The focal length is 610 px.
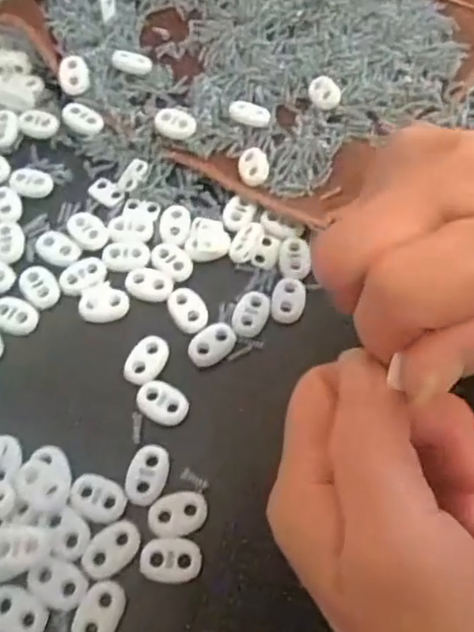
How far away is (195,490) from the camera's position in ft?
0.815

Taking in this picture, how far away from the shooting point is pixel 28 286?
11.45 inches

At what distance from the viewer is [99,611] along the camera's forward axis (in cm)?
23.0

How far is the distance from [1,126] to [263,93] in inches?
5.80

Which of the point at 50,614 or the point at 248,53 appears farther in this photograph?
the point at 248,53

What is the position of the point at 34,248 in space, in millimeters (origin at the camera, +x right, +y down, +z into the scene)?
(-99, -33, 302)

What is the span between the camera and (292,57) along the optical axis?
352mm

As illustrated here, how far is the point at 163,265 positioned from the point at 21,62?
161 millimetres

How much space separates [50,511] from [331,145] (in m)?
0.219

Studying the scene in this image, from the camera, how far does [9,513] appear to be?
0.789 ft

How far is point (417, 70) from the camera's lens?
345mm

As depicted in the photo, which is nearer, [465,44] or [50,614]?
[50,614]

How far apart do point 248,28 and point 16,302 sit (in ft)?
0.711

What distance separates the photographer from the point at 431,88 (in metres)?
0.337

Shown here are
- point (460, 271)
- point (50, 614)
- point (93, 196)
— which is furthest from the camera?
point (93, 196)

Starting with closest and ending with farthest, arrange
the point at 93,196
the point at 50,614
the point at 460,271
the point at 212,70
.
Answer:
the point at 460,271 → the point at 50,614 → the point at 93,196 → the point at 212,70

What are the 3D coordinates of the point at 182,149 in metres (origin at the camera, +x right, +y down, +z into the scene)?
(-0.029, -0.089, 0.321)

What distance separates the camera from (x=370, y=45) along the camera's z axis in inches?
13.93

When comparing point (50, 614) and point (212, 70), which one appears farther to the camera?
point (212, 70)

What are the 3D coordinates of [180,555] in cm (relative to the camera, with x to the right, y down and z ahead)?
(-2.1, 8.9, 23.8)

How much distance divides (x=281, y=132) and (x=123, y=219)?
0.326 feet

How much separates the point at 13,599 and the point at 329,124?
0.264 metres

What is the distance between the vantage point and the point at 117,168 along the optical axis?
1.070 ft
